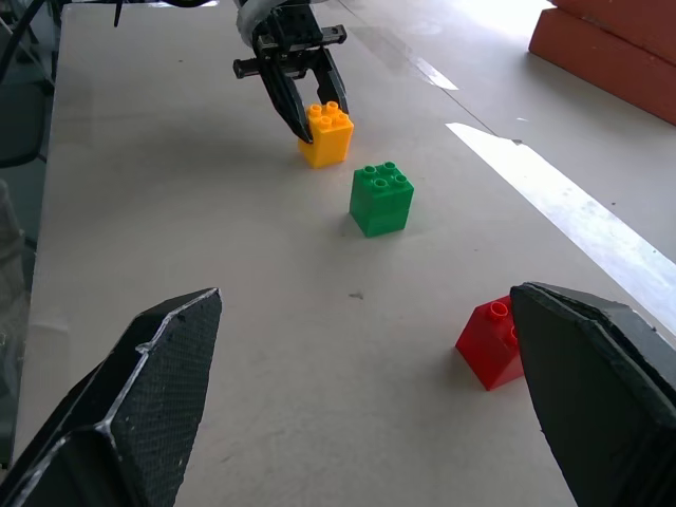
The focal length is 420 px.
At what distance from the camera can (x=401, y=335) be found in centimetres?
23.3

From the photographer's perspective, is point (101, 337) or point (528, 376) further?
point (101, 337)

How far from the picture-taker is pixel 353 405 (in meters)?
0.204

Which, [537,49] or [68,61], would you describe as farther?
[537,49]

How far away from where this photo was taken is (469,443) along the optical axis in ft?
0.637

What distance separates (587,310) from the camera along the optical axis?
7.6 cm

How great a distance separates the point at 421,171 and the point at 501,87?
206 mm

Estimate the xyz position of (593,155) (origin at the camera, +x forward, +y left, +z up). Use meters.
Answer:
(0.378, -0.238, 0.091)

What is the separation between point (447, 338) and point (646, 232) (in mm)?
196

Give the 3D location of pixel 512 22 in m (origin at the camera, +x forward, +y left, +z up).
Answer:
(0.623, -0.271, 0.353)

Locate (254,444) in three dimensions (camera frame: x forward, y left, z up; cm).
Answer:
(18.9, 3.7, -8.7)

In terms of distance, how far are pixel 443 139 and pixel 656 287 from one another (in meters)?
0.202

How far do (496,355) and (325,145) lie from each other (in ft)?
0.658

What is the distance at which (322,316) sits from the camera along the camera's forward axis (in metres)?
0.240

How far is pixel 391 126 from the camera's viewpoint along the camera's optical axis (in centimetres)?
39.0

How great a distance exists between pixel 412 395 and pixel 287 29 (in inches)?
10.99

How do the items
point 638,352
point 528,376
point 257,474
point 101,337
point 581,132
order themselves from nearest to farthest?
point 638,352, point 528,376, point 257,474, point 101,337, point 581,132

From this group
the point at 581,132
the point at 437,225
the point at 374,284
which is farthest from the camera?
the point at 581,132

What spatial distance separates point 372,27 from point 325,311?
1.574 feet

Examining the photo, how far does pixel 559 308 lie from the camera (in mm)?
80

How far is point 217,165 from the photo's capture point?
33.0 cm

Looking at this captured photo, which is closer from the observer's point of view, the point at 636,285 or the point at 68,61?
the point at 636,285

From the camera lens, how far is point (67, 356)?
212 mm
